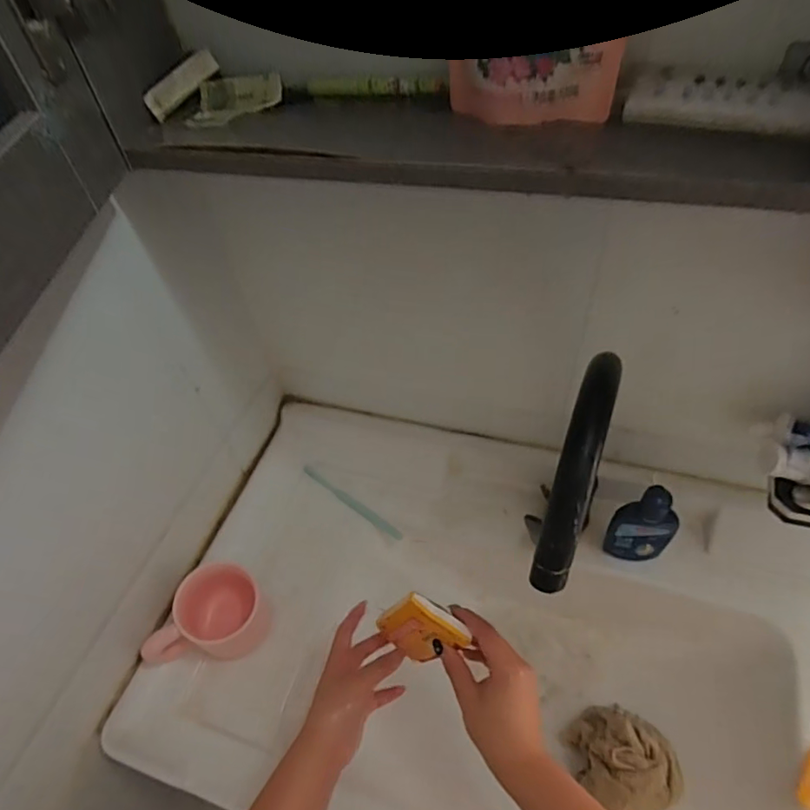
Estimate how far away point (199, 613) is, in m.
0.52
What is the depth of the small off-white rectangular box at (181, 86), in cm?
39.5
